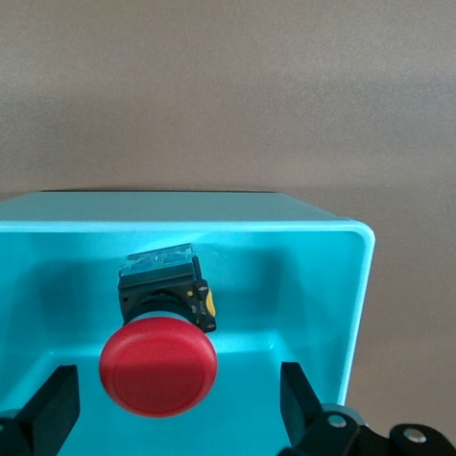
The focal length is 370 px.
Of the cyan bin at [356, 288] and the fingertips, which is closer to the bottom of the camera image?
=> The fingertips are closer to the bottom edge than the cyan bin at [356, 288].
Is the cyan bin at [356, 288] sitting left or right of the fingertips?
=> Right, that's it.
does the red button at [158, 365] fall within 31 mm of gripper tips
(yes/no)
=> No.
